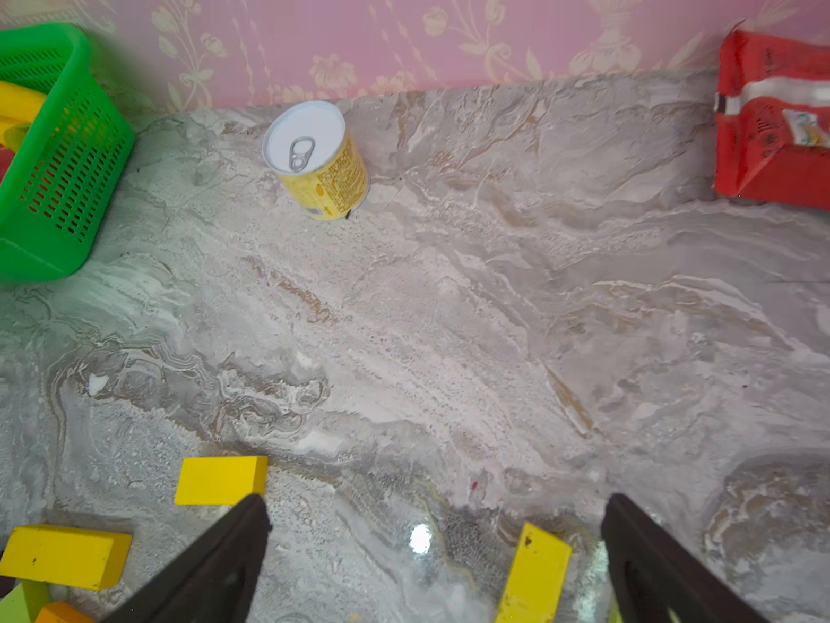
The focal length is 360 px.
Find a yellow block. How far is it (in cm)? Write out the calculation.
Location: (533, 585)
Edge pixels: (508, 579), (561, 594)
Span in pixels = sqrt((561 - 508)^2 + (594 - 579)^2) = 55 px
Actual span ≈ 3.0 cm
Depth = focal length * actual span / span in pixels = 360 * 3.0 / 55 = 19.6 cm
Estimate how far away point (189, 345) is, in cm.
32.0
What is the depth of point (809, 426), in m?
0.226
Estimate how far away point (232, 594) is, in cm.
7.6
